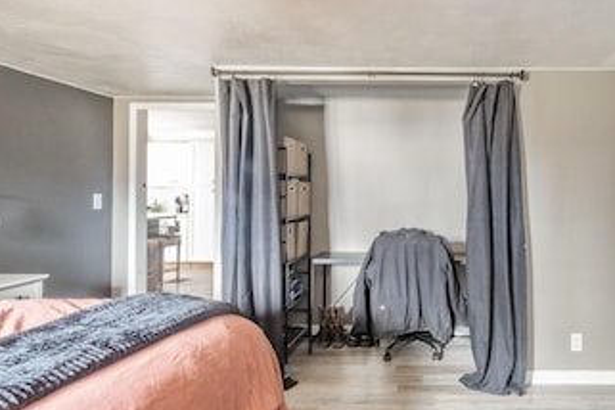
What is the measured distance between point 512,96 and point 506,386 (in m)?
1.87

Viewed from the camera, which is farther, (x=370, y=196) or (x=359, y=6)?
(x=370, y=196)

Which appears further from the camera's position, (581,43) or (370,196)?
(370,196)

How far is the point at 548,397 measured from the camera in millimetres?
2380

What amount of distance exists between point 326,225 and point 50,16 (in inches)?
94.8

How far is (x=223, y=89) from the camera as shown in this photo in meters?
3.14

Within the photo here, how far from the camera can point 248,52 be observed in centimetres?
279

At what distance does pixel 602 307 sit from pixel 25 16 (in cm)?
365

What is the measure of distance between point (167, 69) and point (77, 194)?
1.47 meters

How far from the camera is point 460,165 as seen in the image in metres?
3.65

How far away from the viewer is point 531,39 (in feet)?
6.78

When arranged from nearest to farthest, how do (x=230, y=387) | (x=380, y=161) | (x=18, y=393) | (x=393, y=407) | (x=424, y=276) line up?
(x=18, y=393) < (x=230, y=387) < (x=393, y=407) < (x=424, y=276) < (x=380, y=161)

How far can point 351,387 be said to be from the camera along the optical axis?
113 inches

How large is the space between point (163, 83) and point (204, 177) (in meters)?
4.07

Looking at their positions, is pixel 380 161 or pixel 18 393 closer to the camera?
pixel 18 393

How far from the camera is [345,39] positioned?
2.36m

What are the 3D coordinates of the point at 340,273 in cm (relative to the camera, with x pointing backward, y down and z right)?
(-403, 62, 37)

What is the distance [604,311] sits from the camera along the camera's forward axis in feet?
8.00

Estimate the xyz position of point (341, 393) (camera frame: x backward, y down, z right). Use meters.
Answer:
(-2.80, 1.19, 0.27)

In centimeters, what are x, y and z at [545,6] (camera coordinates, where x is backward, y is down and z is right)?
(-168, -89, 106)

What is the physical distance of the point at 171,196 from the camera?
8017 mm

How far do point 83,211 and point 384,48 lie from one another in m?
3.04

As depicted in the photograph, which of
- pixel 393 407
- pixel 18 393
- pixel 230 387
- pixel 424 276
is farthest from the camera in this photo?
pixel 424 276
